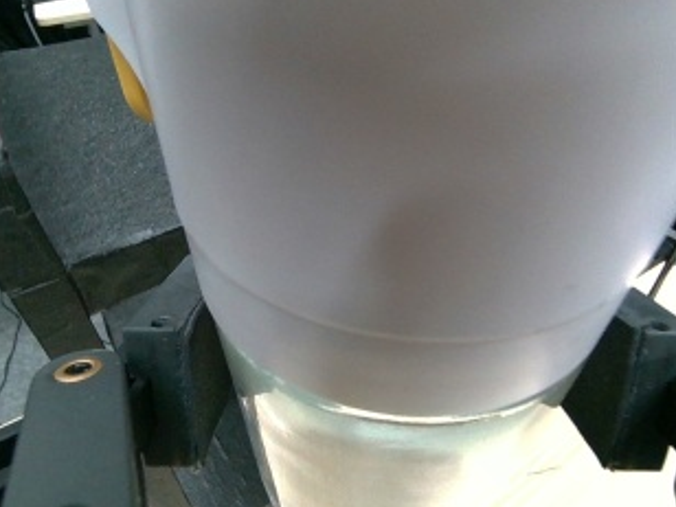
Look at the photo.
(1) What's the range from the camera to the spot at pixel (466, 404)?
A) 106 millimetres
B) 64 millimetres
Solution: B)
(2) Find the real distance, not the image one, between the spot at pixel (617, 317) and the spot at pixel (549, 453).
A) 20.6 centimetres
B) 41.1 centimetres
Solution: B)
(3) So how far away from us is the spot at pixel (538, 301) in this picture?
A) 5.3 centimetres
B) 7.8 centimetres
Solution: A)
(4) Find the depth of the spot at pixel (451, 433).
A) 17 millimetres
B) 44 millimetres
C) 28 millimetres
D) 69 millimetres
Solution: D)
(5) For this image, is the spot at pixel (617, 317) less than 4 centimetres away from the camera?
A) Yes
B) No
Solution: B)
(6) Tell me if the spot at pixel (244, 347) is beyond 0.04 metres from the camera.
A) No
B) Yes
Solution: B)
